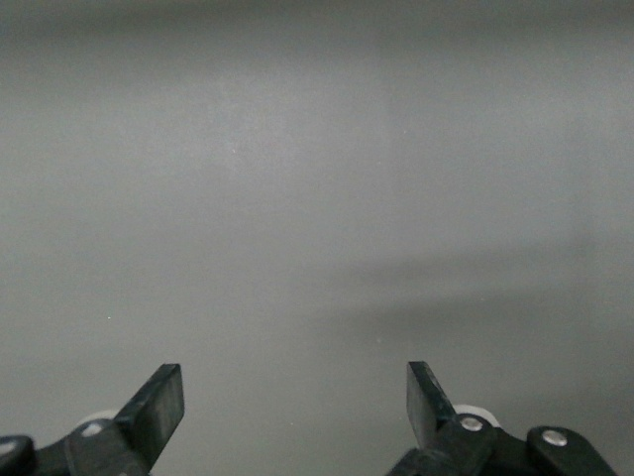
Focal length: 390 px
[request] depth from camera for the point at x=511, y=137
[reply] 20 inches
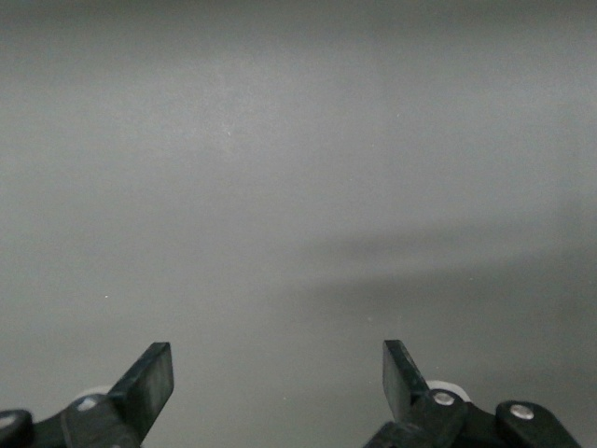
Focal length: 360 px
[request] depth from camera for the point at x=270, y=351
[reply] 21 inches
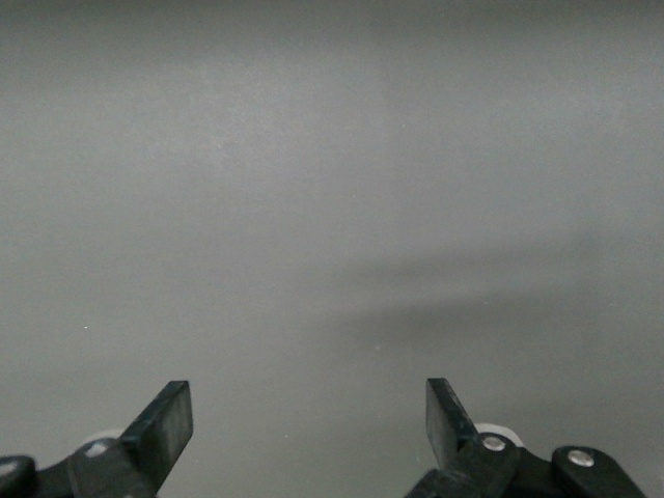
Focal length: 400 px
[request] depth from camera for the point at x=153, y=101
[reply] 19 inches
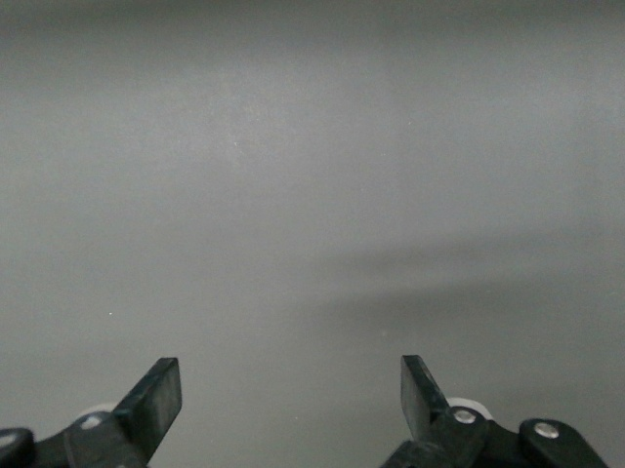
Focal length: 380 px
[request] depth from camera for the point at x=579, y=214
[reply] 20 inches
